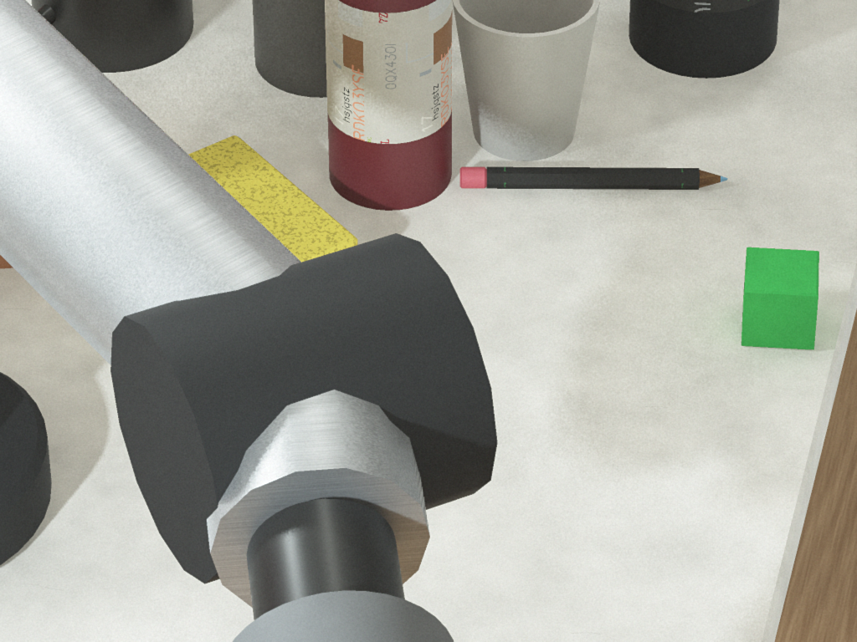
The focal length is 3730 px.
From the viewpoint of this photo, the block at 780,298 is 170 centimeters away.
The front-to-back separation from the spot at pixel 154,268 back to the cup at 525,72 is 43 centimeters.
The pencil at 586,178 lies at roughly 180 centimeters from the camera.
